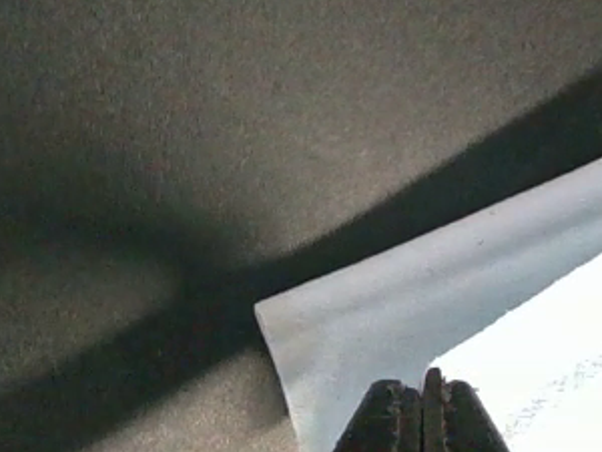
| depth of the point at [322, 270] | 116 millimetres |
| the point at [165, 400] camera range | 112 millimetres |
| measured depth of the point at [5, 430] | 106 millimetres |
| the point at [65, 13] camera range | 96 millimetres |
